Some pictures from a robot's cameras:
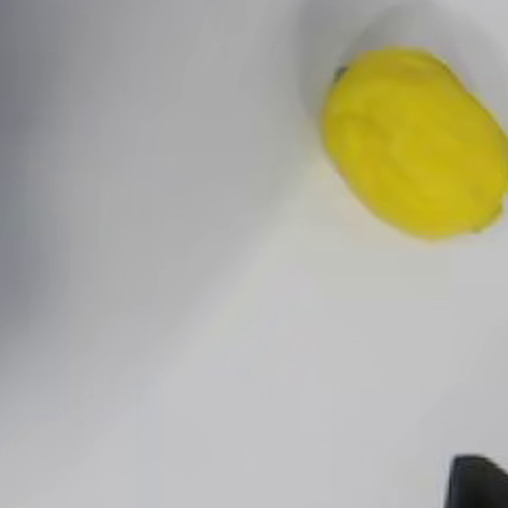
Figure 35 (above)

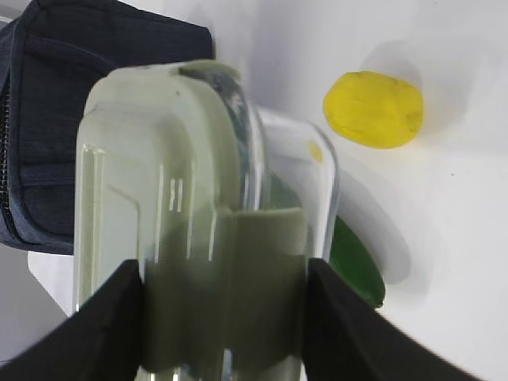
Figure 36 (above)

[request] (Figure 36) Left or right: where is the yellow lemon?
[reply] Right.
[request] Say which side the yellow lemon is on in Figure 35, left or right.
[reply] Right.
